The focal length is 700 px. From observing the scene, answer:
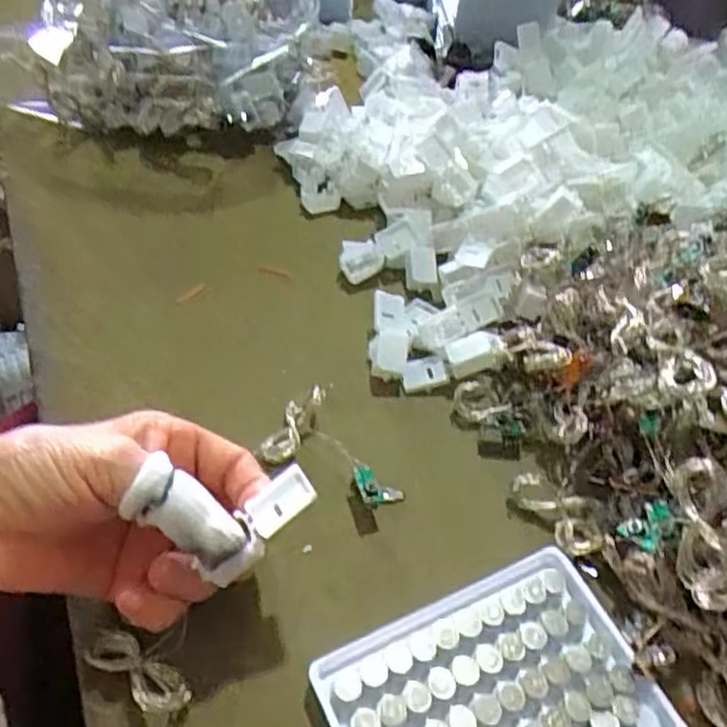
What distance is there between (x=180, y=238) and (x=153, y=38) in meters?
0.131

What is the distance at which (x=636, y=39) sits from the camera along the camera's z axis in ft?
1.926

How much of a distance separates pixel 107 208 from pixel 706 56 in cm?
49.4

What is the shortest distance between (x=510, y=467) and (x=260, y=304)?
181 millimetres

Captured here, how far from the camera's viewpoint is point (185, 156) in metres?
0.526

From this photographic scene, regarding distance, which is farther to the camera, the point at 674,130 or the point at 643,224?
the point at 674,130

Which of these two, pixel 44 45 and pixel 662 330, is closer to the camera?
pixel 662 330

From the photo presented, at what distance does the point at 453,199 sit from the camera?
0.470 metres

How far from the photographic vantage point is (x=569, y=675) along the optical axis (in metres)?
0.293

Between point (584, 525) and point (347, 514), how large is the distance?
4.52 inches

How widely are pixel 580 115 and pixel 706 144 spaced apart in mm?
92

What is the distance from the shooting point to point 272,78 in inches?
20.92

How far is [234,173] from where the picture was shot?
518mm

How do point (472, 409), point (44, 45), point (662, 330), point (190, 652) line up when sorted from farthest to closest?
point (44, 45) > point (472, 409) > point (662, 330) > point (190, 652)

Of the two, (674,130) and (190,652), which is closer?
(190,652)

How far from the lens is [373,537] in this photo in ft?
1.126

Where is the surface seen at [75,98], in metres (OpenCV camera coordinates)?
(-0.212, -0.195, 0.513)

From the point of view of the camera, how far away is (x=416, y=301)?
1.427 ft

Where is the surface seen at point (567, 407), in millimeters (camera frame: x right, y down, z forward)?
(116, 25, 397)

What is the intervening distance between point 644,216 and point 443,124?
162 mm

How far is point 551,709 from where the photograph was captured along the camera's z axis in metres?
0.283

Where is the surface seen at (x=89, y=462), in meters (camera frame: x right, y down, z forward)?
(-0.100, 0.036, 0.256)

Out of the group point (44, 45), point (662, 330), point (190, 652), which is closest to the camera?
point (190, 652)
